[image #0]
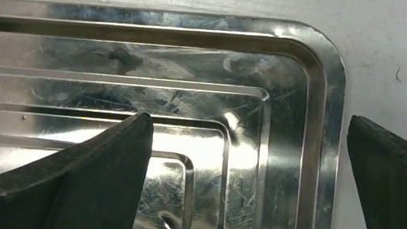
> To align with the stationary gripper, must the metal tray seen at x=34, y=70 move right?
Yes
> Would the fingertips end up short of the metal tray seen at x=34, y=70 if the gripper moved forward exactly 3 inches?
No
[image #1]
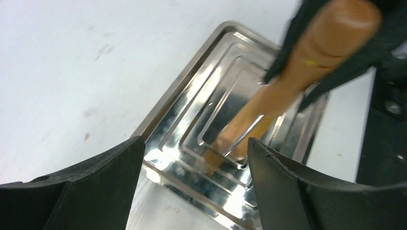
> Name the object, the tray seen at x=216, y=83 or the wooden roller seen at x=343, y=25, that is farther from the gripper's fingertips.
tray
